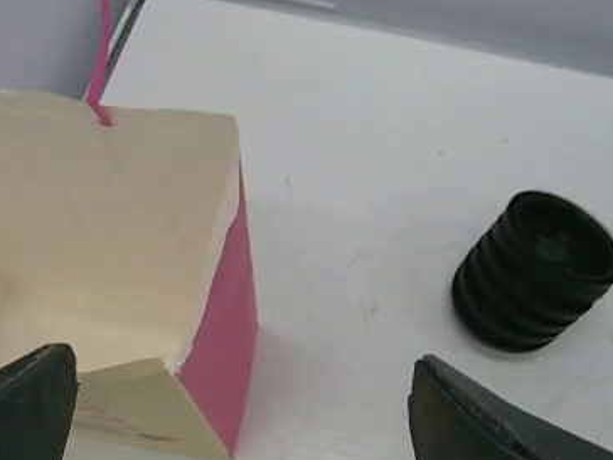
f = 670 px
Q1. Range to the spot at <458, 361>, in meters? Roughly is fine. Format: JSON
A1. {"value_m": 0.51}

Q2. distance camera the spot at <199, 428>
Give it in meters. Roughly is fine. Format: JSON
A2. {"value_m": 0.35}

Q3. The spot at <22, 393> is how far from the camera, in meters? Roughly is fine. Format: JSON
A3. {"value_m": 0.11}

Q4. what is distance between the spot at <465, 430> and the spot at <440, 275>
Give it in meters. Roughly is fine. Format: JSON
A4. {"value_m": 0.45}

